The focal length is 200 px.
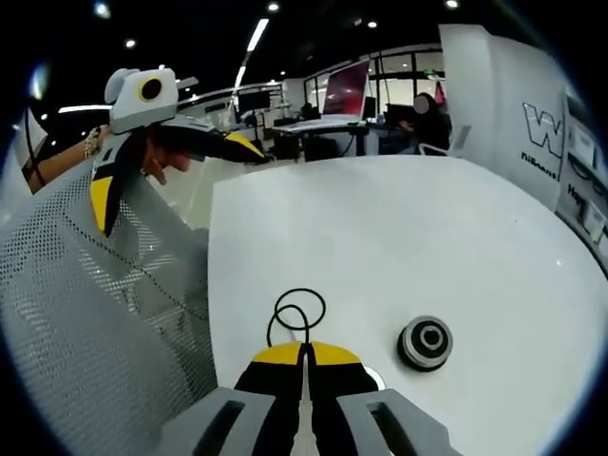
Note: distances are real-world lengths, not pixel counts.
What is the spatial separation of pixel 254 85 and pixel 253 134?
1950 mm

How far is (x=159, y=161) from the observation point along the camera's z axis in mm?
187

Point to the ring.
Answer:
(286,328)

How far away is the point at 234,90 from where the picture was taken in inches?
135.04

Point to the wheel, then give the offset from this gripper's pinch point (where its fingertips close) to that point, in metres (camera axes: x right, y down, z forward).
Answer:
(425, 343), offset (0.076, 0.008, -0.020)

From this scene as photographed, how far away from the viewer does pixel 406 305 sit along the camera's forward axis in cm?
15.6

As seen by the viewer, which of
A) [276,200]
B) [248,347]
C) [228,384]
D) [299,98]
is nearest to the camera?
[228,384]

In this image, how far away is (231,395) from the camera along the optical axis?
0.049m

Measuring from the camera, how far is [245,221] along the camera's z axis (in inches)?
11.27

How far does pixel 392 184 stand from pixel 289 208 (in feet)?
0.753

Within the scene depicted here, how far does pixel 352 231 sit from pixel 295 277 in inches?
4.03

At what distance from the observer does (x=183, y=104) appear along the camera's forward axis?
3208 mm

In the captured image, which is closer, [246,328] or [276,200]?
[246,328]

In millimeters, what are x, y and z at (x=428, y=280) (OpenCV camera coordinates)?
(125, 41, 175)

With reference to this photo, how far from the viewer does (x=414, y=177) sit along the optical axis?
427 mm

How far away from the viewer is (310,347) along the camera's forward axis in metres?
0.101

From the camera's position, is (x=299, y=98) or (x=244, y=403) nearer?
(x=244, y=403)

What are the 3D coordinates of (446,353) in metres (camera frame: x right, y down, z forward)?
(0.096, 0.078, 0.097)

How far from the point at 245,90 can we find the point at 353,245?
4977mm
